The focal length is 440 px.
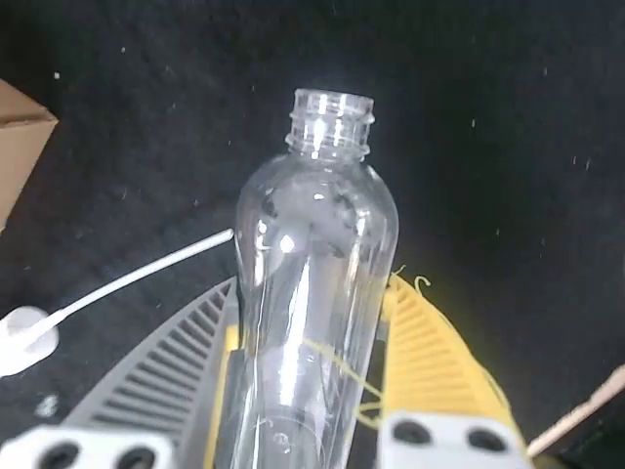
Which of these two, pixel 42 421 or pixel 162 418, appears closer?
pixel 162 418

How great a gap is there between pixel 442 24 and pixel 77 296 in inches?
7.46

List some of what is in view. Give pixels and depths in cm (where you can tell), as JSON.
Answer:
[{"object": "clear bottle", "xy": [312, 254]}, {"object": "cardboard box", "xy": [20, 138], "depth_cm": 15.9}]

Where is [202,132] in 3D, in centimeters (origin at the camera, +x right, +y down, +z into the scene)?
(-3.9, -3.9, 17.9)

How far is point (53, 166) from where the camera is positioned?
185 millimetres

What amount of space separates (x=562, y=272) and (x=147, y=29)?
0.19 metres

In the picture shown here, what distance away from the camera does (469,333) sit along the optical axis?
19.8 cm

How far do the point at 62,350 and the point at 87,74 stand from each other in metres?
0.12

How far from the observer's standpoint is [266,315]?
0.11 metres

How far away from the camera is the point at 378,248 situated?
0.11 metres

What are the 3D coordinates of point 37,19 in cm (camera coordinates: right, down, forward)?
(-10.1, -8.0, 17.0)

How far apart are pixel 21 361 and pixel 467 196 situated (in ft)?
0.68

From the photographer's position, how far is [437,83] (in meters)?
0.17

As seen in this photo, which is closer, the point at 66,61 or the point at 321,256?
the point at 321,256

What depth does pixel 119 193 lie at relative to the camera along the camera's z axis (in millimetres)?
187

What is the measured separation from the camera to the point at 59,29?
0.17 meters

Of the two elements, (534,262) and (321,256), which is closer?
(321,256)

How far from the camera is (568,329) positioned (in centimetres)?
19.6
